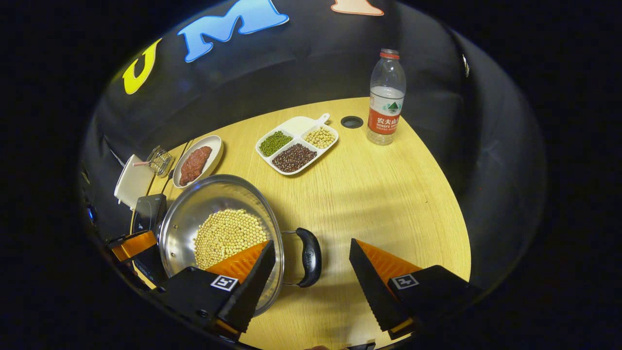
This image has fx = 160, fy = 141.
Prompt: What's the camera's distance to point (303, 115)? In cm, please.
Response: 41.0 centimeters.

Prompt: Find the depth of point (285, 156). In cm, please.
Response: 30.4 centimeters or so.

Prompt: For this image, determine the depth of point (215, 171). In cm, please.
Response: Close to 35.2 centimeters.

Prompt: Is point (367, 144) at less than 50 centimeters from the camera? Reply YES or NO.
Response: YES

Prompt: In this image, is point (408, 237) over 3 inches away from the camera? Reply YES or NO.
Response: YES

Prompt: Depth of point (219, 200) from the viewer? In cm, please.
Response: That's 26.2 centimeters.

